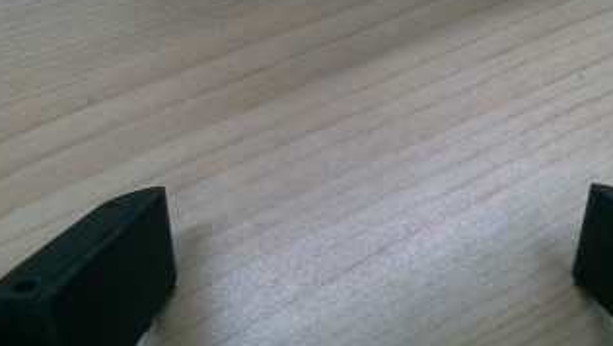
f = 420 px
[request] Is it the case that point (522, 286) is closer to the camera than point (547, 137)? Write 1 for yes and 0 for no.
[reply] 1
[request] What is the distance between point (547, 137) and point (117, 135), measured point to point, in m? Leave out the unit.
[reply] 0.133
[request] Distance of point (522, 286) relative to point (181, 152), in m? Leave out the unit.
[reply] 0.103
